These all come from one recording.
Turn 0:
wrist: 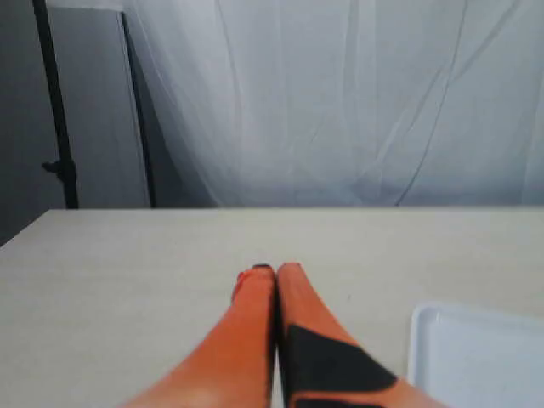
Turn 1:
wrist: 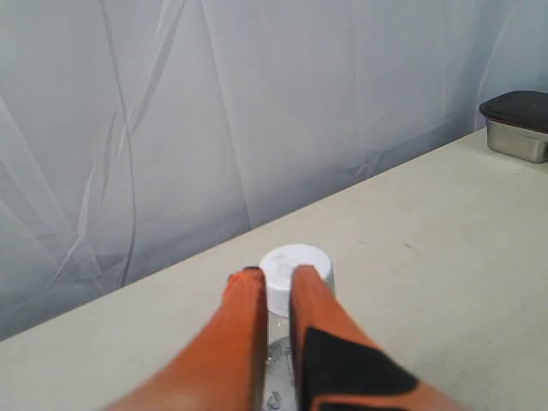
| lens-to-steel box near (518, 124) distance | 712 mm |
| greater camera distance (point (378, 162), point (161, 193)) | point (378, 162) |
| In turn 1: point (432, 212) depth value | 643 mm |
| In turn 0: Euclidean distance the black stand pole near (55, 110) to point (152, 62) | 194 mm |
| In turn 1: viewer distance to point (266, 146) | 695 mm |
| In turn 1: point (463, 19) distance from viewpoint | 779 mm |
